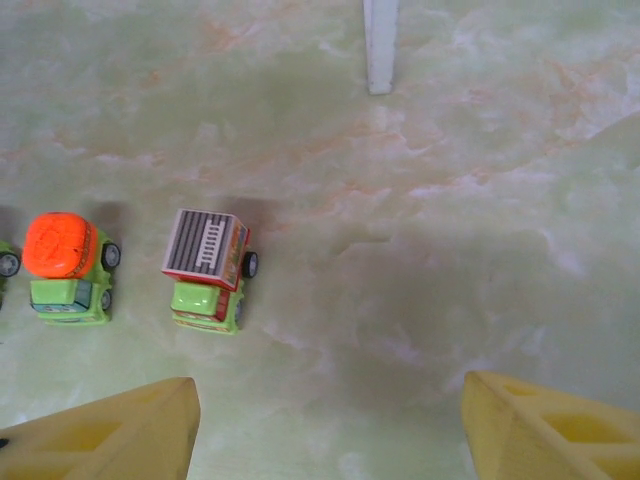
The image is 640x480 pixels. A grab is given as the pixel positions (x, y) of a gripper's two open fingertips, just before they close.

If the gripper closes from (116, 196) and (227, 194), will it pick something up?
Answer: No

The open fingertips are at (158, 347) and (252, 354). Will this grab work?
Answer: No

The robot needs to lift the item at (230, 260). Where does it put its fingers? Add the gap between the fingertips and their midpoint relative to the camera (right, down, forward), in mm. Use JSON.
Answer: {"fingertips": [[159, 267], [285, 279]], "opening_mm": 63, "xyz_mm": [-48, 16, 185]}

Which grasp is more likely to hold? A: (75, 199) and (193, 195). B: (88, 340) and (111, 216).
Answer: B

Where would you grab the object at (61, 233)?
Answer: [[59, 350], [119, 214]]

